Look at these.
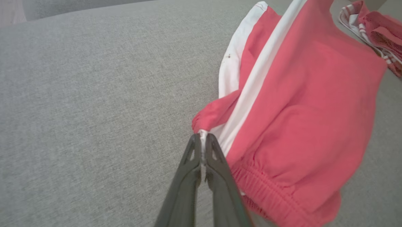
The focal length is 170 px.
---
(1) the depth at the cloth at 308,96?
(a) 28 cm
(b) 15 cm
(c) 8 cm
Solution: (b)
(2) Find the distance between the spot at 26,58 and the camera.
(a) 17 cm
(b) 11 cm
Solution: (a)
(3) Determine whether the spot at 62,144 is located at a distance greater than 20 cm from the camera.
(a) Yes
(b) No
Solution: (b)
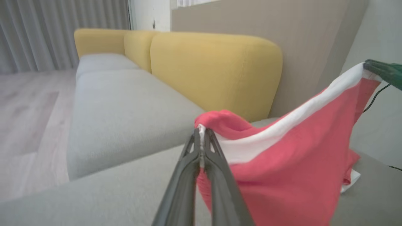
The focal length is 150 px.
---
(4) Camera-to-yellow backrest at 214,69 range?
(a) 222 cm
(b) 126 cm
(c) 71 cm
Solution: (c)
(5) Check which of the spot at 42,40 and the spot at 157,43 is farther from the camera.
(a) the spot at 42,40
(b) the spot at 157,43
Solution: (a)
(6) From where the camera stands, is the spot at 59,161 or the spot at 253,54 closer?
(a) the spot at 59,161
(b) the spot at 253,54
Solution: (b)
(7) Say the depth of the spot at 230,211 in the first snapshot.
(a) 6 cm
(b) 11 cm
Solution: (a)
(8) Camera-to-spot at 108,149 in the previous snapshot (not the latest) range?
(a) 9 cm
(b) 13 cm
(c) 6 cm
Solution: (b)
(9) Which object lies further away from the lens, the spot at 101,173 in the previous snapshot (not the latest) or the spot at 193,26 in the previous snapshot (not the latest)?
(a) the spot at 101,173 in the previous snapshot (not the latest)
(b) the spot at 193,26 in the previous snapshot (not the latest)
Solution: (b)
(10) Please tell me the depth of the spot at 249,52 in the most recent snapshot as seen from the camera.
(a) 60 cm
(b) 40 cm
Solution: (a)
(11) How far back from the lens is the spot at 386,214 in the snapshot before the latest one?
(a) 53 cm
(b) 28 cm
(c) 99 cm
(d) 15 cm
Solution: (d)
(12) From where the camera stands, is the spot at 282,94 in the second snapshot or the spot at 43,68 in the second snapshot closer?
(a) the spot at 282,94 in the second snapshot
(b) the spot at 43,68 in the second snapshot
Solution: (a)
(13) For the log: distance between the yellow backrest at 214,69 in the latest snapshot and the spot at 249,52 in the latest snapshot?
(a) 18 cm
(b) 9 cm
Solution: (a)
